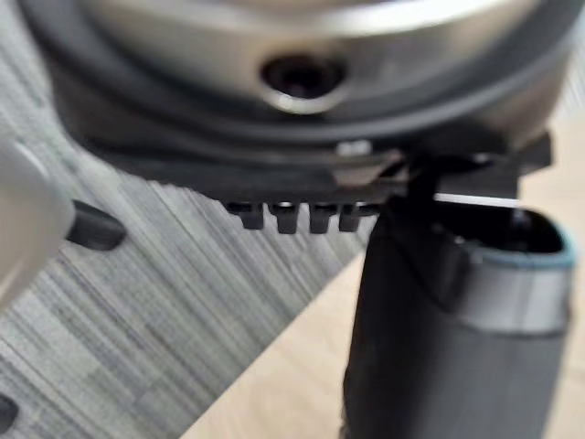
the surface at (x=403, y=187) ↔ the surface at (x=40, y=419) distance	69 cm
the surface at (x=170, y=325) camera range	54 cm
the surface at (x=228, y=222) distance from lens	59 cm
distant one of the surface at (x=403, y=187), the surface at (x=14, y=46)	the surface at (x=14, y=46)
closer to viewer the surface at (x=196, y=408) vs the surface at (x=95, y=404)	the surface at (x=95, y=404)
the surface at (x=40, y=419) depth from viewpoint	45 cm
